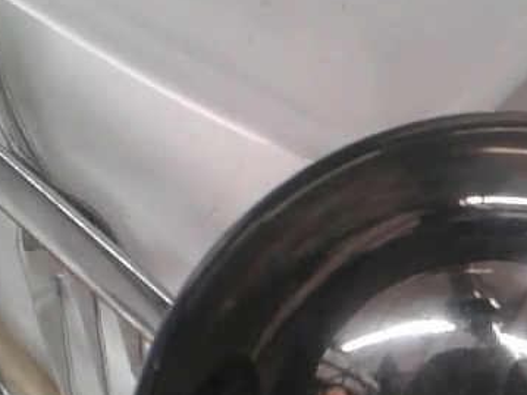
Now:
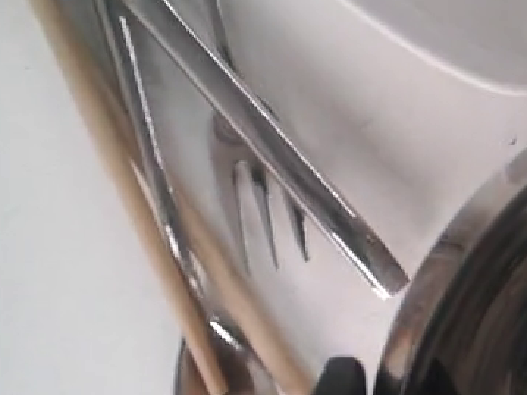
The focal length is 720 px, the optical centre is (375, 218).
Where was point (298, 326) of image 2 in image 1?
out of view
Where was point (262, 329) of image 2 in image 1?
out of view
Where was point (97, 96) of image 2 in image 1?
out of view
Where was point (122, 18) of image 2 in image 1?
out of view
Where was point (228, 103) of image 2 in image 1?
[35, 209]
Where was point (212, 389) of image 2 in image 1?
out of view
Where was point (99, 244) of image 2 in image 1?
out of view
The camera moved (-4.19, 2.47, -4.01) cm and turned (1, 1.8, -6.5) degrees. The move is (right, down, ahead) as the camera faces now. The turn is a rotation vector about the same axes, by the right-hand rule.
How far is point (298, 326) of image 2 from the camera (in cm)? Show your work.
Same point in image 1: out of view, so can't triangulate
Depth ~ 21.4 cm
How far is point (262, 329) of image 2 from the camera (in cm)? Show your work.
Same point in image 1: out of view, so can't triangulate
Depth ~ 21.3 cm
